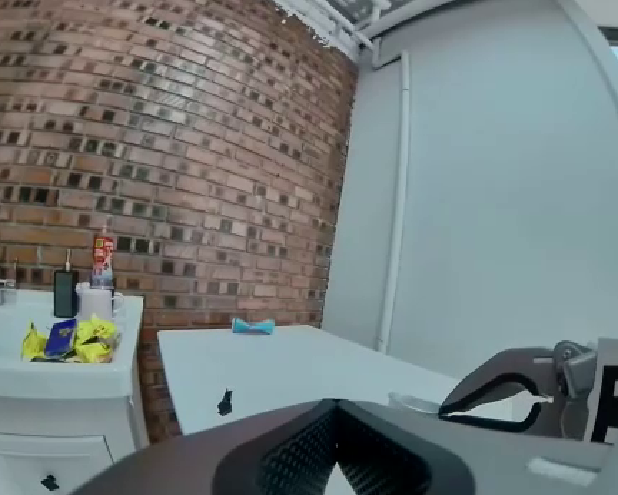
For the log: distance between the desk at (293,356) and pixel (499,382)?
48.8 cm
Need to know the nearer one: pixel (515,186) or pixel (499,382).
pixel (499,382)
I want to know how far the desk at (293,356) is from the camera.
52.0 cm
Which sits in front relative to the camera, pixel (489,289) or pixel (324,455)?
pixel (324,455)
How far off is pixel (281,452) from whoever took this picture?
4.8 cm
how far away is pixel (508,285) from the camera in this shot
50.6 cm
